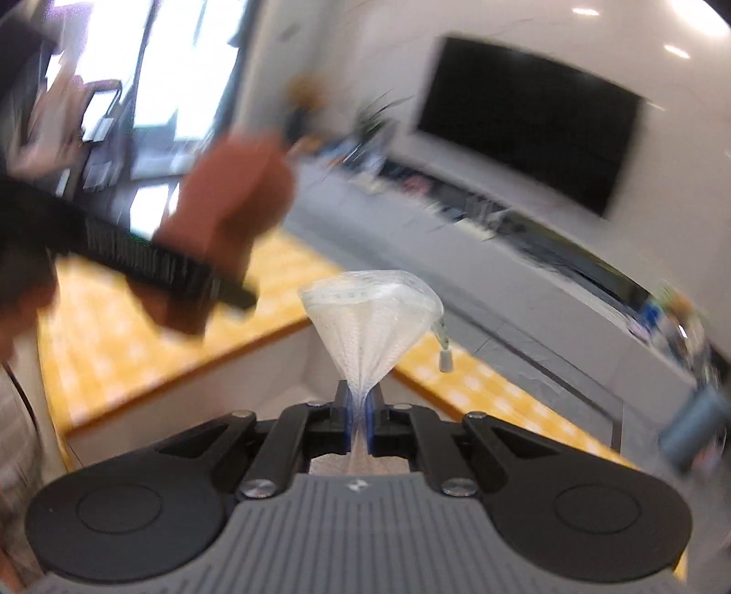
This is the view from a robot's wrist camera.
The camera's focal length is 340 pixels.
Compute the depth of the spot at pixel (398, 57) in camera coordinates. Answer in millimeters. 1817 mm.
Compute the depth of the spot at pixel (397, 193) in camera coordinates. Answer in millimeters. 1991 mm.
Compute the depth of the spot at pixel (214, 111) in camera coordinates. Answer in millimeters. 2413 mm.
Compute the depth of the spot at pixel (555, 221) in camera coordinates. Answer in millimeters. 1578 mm.
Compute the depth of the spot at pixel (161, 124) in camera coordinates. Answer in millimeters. 2214 mm.
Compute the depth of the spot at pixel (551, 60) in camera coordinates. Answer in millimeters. 1191 mm.
